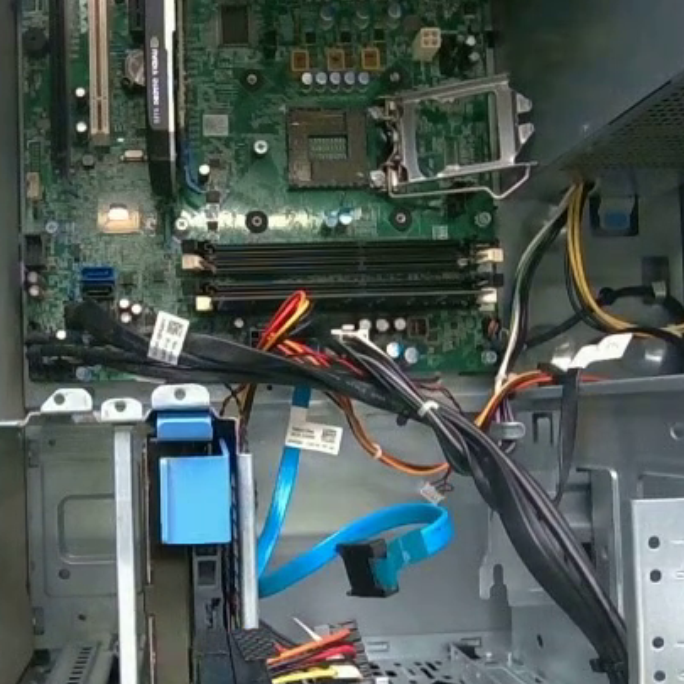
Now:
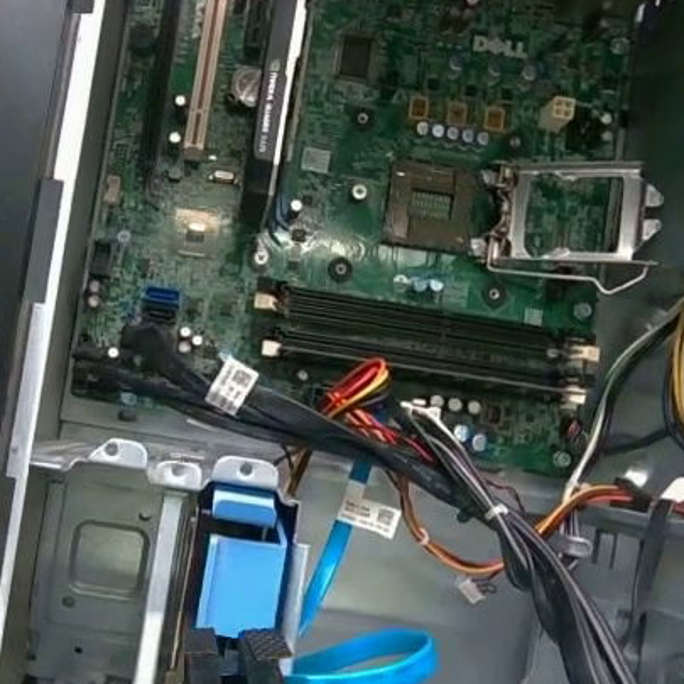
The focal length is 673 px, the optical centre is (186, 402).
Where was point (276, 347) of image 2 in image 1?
[208, 300]
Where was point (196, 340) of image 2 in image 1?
[136, 309]
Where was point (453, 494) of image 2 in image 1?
[388, 400]
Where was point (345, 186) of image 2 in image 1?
[247, 144]
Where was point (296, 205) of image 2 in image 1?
[204, 169]
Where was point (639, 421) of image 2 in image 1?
[554, 311]
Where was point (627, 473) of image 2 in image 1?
[552, 360]
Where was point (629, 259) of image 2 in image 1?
[512, 163]
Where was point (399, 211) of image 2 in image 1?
[300, 158]
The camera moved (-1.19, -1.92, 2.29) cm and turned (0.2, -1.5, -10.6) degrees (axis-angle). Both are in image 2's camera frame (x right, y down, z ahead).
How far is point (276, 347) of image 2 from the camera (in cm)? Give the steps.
Match in image 1: (208, 300)
Lens distortion: small
Corrected for the turn = (208, 300) rotated by (-0.2, 1.5, 10.6) degrees = (244, 310)
Disparity in y = 310 - 347 = -37 px
Pixels from centre = 310 - 402 = -92 px
Depth = (focal length * move down - pixels from centre * move ahead) / disparity = (673 * (-1.92) - (-92) * 2.29) / (-37) = (-1292.16 - (-210.68)) / (-37) = -1081.48 / (-37) = 29.2 cm
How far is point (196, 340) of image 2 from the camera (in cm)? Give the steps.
Match in image 1: (136, 309)
Lens distortion: small
Corrected for the turn = (136, 309) rotated by (-0.2, 1.5, 10.6) degrees = (171, 306)
Disparity in y = 306 - 340 = -34 px
Pixels from centre = 306 - 402 = -96 px
Depth = (focal length * move down - pixels from centre * move ahead) / disparity = (673 * (-1.92) - (-96) * 2.29) / (-34) = (-1292.16 - (-219.84)) / (-34) = -1072.32 / (-34) = 31.5 cm
